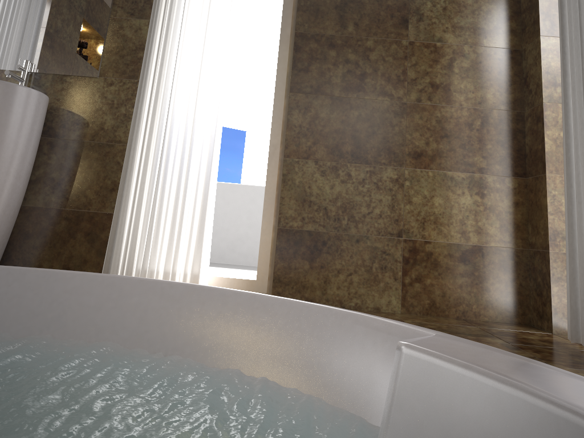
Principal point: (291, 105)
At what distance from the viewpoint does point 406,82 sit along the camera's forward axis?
8.83ft

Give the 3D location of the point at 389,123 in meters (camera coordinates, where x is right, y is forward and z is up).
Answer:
(0.52, 2.64, -0.10)

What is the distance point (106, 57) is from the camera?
2725mm

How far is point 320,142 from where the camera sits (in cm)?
261

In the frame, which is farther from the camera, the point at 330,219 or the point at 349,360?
the point at 330,219

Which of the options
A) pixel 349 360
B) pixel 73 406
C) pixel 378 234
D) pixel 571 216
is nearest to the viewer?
pixel 73 406

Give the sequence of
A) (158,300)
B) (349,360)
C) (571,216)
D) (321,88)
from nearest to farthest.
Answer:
(349,360), (158,300), (571,216), (321,88)

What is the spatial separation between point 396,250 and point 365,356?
1717mm

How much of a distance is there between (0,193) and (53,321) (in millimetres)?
1410

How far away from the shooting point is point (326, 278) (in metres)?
2.44

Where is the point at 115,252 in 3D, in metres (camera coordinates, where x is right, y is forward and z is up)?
(-0.86, 2.41, -0.72)

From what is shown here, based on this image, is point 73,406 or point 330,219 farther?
point 330,219

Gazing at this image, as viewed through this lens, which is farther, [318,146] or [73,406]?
[318,146]

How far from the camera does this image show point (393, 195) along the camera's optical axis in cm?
254

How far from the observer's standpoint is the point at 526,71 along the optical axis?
267 centimetres

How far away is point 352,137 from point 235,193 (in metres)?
2.73

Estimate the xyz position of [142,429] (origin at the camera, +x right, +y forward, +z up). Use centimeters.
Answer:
(-20, 65, -43)

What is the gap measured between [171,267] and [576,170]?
187 centimetres

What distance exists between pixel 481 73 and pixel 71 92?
2.24m

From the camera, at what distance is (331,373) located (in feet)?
2.79

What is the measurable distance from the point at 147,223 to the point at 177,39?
998mm

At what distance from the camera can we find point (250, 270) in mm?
4391

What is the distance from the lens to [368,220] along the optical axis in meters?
2.51
